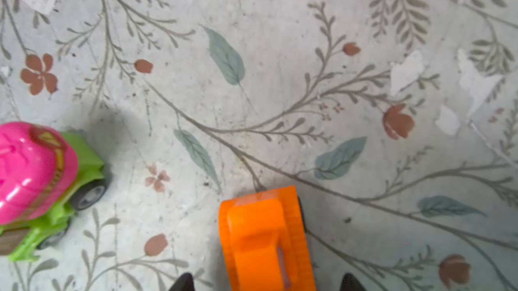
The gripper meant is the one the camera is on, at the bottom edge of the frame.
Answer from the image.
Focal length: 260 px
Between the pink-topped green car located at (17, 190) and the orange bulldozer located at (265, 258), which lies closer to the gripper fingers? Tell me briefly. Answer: The orange bulldozer, it's closer.
